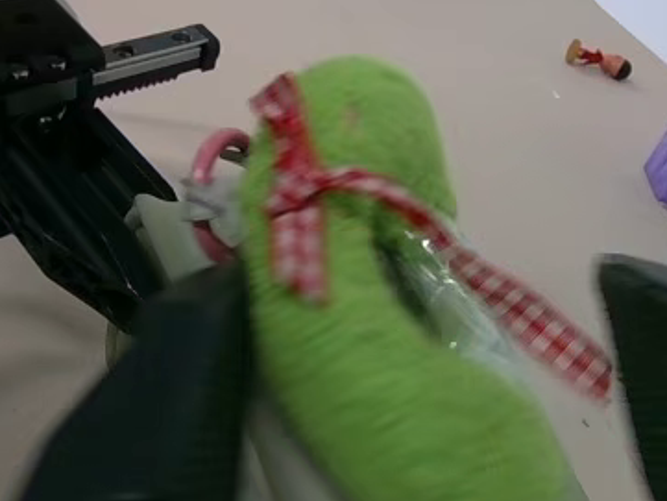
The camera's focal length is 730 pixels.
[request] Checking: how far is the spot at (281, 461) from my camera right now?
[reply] About 0.102 m.
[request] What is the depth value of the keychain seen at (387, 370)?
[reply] About 0.095 m.
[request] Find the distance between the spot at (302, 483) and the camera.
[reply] About 0.101 m.
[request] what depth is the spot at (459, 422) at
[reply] About 0.094 m.
